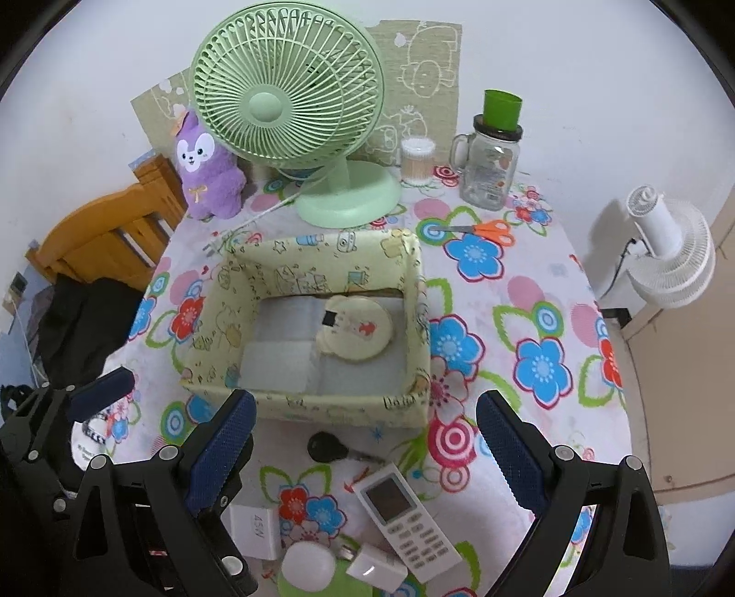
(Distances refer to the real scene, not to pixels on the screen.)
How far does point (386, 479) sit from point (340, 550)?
0.091m

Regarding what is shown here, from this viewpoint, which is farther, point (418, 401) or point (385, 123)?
point (385, 123)

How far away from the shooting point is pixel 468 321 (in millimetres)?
304

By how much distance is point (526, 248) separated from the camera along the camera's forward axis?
0.351 metres

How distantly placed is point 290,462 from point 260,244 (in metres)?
0.218

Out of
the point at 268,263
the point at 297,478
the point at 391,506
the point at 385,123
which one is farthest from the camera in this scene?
the point at 385,123

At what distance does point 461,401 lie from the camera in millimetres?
261

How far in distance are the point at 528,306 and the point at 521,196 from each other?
0.781 ft

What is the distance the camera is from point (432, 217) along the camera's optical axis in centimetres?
39.4

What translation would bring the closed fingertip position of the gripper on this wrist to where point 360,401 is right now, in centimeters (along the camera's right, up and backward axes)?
(-0.4, -1.9, -4.5)

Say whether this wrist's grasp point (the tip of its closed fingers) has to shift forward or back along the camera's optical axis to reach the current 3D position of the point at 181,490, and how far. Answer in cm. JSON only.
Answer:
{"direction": "back", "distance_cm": 7.5}

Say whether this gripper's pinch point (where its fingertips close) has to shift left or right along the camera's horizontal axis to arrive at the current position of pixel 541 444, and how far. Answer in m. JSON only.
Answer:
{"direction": "right", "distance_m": 0.053}

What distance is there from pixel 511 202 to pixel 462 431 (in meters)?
0.374

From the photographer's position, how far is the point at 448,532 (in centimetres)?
19.7

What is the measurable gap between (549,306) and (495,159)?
20.9 centimetres

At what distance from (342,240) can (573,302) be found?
0.993ft

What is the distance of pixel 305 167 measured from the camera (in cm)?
31.2

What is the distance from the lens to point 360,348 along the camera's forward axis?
0.922ft

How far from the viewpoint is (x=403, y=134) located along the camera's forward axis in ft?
1.399

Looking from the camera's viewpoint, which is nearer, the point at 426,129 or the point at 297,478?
the point at 297,478

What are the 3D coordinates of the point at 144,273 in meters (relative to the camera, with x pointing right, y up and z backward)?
(-0.695, 0.127, -0.685)

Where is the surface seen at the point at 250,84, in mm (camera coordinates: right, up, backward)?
(-105, 210, -179)

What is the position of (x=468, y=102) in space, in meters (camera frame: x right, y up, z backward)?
(0.176, 0.360, -0.357)

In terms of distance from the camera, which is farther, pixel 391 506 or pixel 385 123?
pixel 385 123

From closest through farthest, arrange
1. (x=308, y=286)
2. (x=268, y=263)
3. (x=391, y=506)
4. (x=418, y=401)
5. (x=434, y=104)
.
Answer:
(x=418, y=401)
(x=391, y=506)
(x=268, y=263)
(x=308, y=286)
(x=434, y=104)

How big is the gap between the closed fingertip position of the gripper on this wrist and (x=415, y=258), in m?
0.138

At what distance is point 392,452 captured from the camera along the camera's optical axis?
0.244 metres
